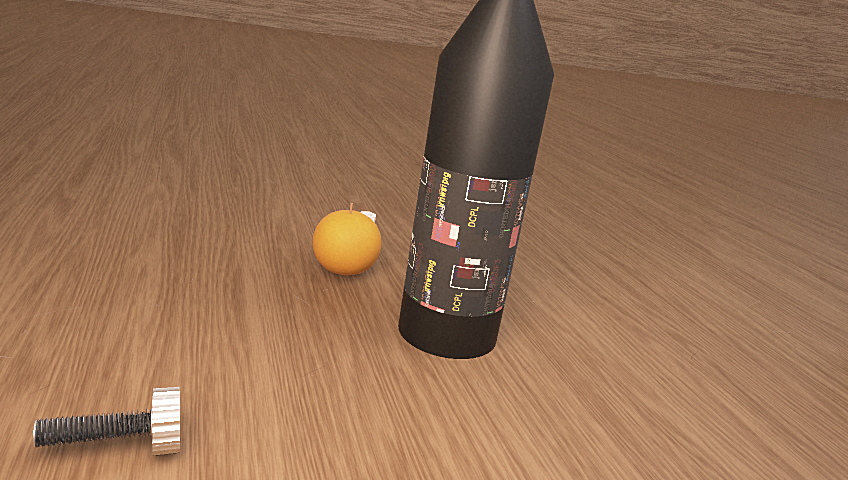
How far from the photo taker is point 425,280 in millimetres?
515

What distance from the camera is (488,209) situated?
483mm

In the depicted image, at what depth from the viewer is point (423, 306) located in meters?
0.522

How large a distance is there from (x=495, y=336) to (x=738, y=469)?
20.3cm

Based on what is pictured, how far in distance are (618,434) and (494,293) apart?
0.457 feet

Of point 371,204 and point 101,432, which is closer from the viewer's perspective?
point 101,432

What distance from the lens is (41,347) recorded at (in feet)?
1.511

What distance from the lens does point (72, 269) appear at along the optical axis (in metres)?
0.575

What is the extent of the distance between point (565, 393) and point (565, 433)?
0.052 meters

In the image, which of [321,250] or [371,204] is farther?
[371,204]

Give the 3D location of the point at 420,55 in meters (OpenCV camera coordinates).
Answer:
(-0.016, -0.839, 2.925)

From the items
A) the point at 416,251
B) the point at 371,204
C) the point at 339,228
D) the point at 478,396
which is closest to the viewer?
the point at 478,396

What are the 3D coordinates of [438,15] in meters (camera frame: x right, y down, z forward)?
(0.076, -1.180, 3.380)

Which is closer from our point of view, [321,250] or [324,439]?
[324,439]

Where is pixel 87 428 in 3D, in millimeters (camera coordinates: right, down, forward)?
(-187, 105, 358)

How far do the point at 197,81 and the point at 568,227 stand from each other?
1021 mm

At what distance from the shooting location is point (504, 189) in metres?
0.481

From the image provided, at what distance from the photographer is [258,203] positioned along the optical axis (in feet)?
2.637

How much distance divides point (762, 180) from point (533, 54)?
116.7cm

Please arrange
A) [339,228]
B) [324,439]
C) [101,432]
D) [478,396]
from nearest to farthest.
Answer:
1. [101,432]
2. [324,439]
3. [478,396]
4. [339,228]

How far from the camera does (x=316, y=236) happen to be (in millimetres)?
626

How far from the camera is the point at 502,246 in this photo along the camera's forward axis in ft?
1.648

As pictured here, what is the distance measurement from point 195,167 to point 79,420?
59.2cm
